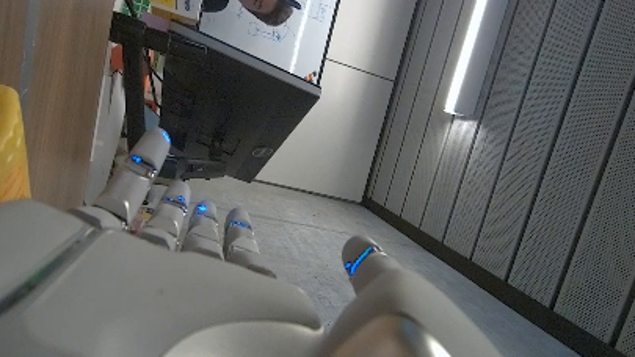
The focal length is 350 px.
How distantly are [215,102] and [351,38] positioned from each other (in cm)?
173.2

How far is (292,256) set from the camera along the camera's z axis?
1.325m

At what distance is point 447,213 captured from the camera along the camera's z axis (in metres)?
1.937

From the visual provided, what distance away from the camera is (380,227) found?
219.4cm

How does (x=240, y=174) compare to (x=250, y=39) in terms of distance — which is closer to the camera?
(x=240, y=174)

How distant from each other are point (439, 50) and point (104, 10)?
6.816 feet

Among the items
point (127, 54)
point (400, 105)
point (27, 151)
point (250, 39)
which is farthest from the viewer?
point (400, 105)

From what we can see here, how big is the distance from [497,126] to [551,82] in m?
0.265

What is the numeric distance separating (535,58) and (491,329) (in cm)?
109.1

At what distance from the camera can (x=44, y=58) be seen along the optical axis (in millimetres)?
300

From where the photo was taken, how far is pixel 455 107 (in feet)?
6.124

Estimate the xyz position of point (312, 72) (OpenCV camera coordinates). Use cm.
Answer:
(-3.7, -59.3, 209.7)

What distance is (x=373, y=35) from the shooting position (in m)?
2.419

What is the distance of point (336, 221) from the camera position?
6.650ft

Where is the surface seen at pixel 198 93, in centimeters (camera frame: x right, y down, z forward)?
(-30.7, -20.3, 85.5)

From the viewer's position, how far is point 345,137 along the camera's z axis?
2.531m

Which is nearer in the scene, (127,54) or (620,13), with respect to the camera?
(127,54)

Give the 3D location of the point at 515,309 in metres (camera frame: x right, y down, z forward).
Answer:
(0.790, 0.489, 1.528)

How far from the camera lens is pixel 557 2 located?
1589mm

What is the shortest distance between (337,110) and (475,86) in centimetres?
89.5

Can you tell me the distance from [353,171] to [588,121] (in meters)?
1.416

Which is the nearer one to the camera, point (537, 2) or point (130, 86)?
point (130, 86)

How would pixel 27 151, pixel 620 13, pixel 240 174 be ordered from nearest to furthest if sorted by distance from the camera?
pixel 27 151 < pixel 240 174 < pixel 620 13
